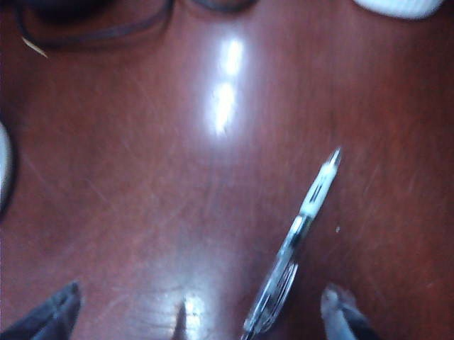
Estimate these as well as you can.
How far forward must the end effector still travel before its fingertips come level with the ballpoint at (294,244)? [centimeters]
Roughly 9.4cm.

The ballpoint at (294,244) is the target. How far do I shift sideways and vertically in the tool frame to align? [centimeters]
Right 4.8cm, then down 6.2cm.

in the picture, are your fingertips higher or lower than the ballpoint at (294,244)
Lower.

